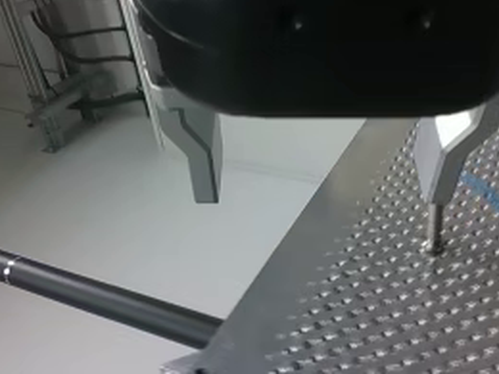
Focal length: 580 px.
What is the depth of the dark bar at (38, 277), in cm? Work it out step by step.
Physical size ≈ 2.9 cm
Endpoints: (33, 293), (43, 264)
Size in the image = sqrt((43 - 33)^2 + (293 - 264)^2) = 31 px
Distance from the camera = focal length * physical size / size in the image = 580 * 2.9 / 31 = 54.3 cm
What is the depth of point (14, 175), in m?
2.01
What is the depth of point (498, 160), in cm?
62.3
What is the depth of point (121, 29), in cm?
206.9
